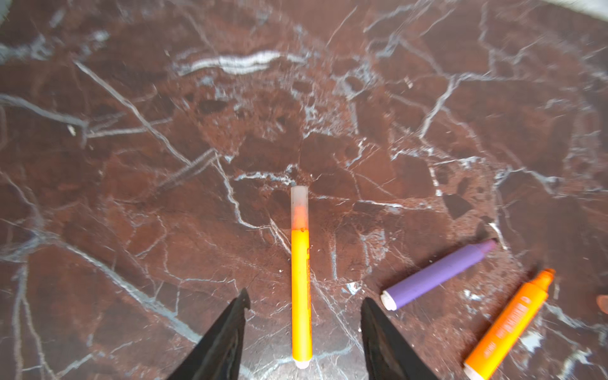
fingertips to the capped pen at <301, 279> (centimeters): 8.1
